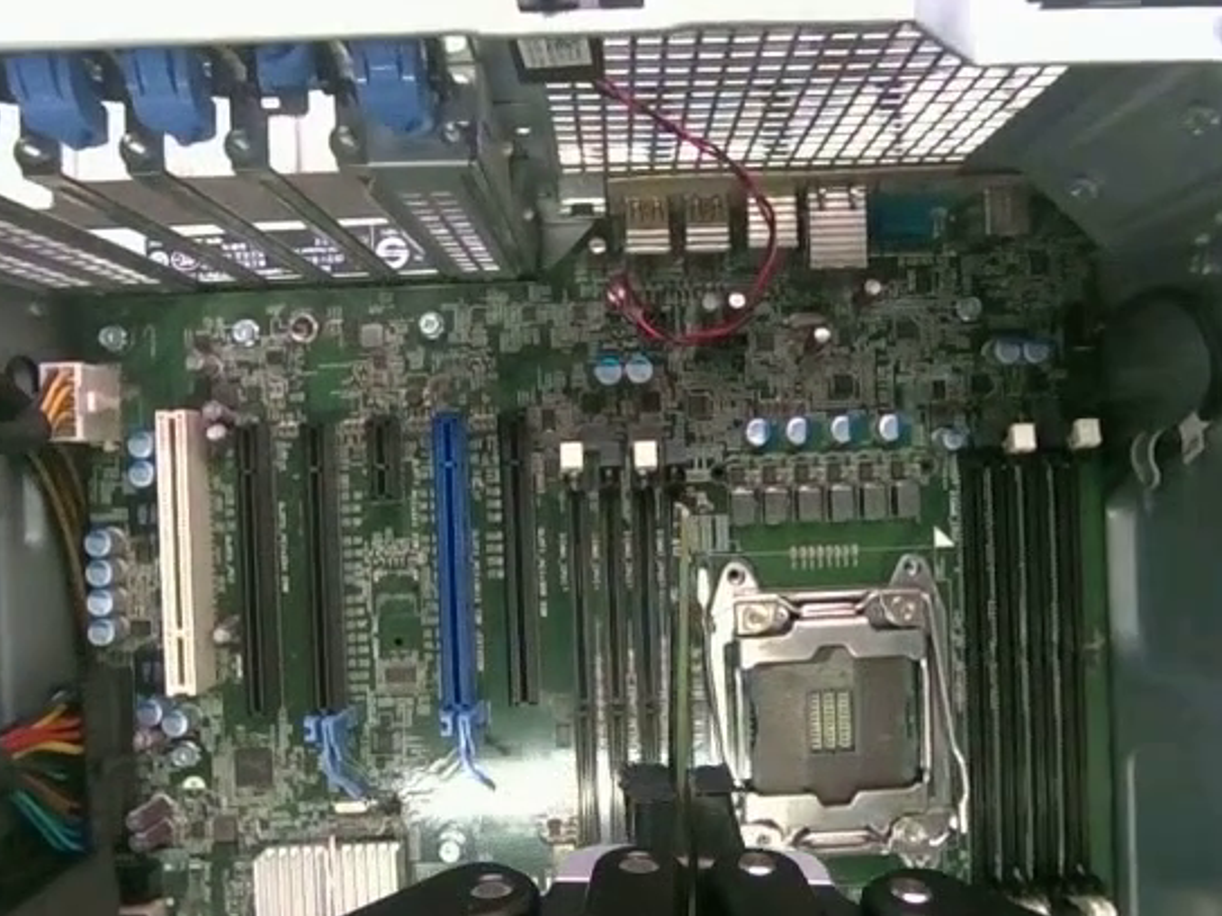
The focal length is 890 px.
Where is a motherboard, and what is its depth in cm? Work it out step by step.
Pixel: (453, 554)
Endpoints: (94, 645), (1099, 537)
Apparent size = √((1099 - 94)² + (645 - 537)²) = 1011 px
Physical size ≈ 31.6 cm
Depth = focal length × physical size / apparent size = 890 × 31.6 / 1011 = 27.8 cm
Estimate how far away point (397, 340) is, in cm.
27.9
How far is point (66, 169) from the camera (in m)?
0.173
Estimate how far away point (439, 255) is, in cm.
24.3
